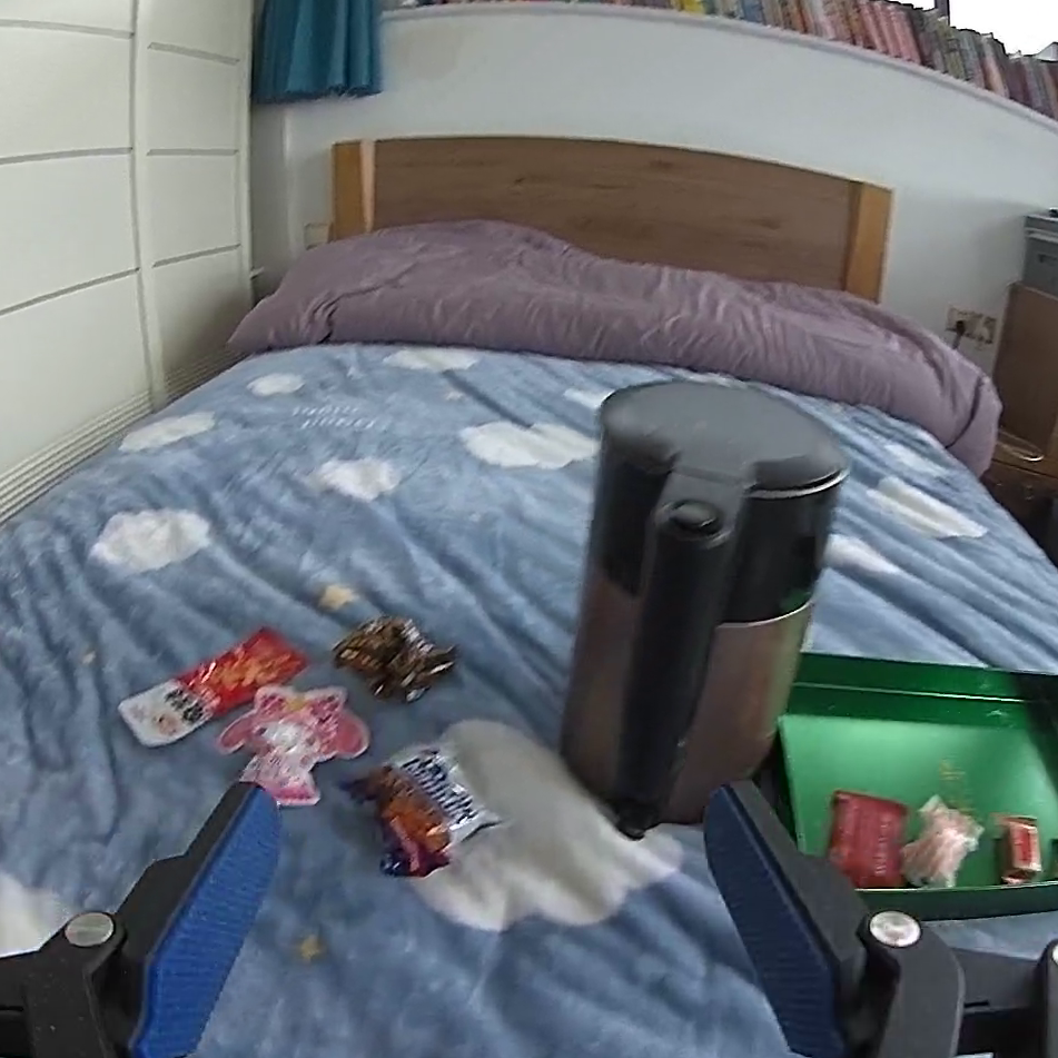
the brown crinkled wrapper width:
6.7 centimeters
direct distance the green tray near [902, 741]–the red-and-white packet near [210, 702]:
51.2 centimeters
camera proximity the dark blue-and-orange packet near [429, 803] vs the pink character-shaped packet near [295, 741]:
The dark blue-and-orange packet
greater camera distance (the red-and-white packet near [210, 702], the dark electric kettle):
The red-and-white packet
